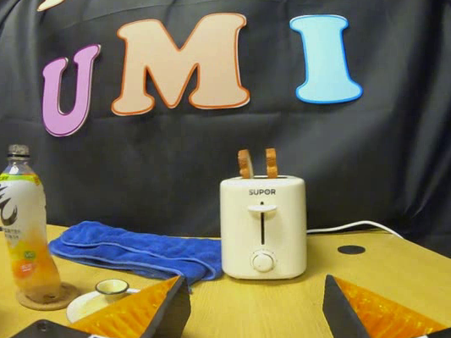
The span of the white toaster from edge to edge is 131 millimeters.
